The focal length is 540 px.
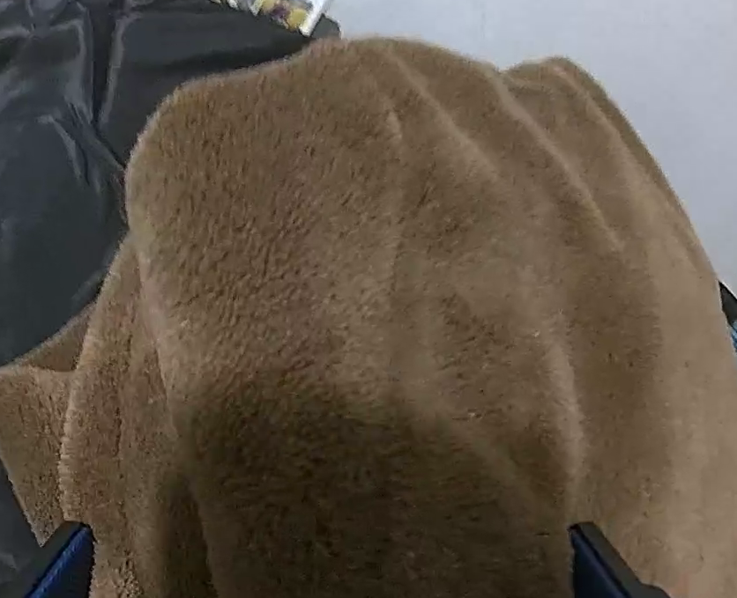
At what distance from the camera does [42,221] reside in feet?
0.551

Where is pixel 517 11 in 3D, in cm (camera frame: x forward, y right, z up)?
(82.4, 26.3, 50.7)

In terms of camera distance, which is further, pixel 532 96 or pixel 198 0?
pixel 198 0

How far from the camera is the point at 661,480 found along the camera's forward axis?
122 millimetres

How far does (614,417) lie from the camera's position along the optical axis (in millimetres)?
122

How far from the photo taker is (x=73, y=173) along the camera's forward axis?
186mm

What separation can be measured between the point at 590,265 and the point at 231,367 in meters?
0.099

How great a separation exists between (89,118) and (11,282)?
9.2cm

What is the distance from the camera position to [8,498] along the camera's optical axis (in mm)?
116

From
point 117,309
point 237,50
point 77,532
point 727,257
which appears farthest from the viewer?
point 727,257

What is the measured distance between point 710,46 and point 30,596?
1101 mm

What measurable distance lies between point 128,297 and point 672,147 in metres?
1.082

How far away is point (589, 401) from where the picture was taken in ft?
0.394

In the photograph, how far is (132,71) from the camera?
23.5cm

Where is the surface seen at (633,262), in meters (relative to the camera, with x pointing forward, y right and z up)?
(0.144, 0.077, 0.012)

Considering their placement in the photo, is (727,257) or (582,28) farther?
(727,257)

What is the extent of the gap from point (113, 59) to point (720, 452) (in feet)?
1.006

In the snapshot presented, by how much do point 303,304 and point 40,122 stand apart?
17.8cm

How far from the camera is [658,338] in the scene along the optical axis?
13.7 cm

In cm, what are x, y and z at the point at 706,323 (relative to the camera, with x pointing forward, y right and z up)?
(16.0, 11.6, -0.5)

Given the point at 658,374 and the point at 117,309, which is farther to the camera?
the point at 658,374

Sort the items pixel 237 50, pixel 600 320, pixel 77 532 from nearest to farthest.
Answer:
pixel 77 532
pixel 600 320
pixel 237 50

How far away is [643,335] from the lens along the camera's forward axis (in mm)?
134
